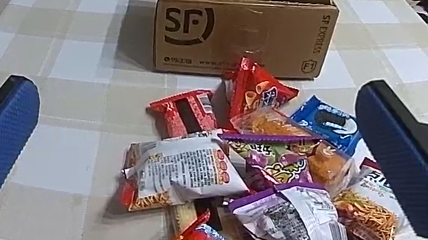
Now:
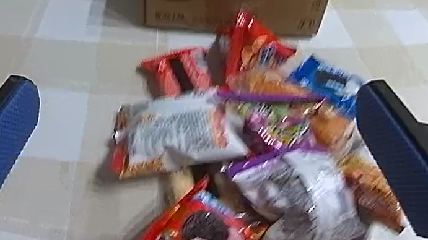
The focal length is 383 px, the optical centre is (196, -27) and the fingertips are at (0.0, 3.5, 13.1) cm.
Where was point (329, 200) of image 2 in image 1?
[323, 232]
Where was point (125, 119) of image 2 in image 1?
[134, 157]
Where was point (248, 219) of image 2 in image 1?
out of view
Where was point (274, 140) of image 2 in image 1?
[273, 176]
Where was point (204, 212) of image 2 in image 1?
out of view
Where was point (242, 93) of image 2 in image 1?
[245, 133]
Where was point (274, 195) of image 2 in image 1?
[272, 227]
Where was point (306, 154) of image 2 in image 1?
[302, 190]
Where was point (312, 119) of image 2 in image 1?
[310, 158]
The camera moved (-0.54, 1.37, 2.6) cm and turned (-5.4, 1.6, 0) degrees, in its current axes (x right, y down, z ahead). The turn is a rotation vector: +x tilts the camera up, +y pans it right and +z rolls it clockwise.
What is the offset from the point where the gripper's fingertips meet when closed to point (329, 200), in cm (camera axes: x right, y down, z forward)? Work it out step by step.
Same point in image 1: (323, 232)
Lens distortion: too large to triangulate
Depth by eye ~ 24.2 cm
Right of the camera ~ 10.2 cm
Down from the camera ~ 17.4 cm
From the fingertips = (right, down, depth) - fingertips = (10.2, 17.4, 24.2) - (0.0, 3.5, 13.1) = (10.2, 13.9, 11.1) cm
Would closing now pinch that exact spot? no
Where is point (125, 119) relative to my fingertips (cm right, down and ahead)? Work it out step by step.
Same point in image 1: (134, 157)
Lens distortion: too large to triangulate
Depth by eye ~ 33.9 cm
Right of the camera ~ -6.7 cm
Down from the camera ~ 13.9 cm
From the fingertips = (right, down, depth) - fingertips = (-6.7, 13.9, 33.9) - (0.0, 3.5, 13.1) = (-6.7, 10.4, 20.8) cm
Would closing now pinch that exact spot? no
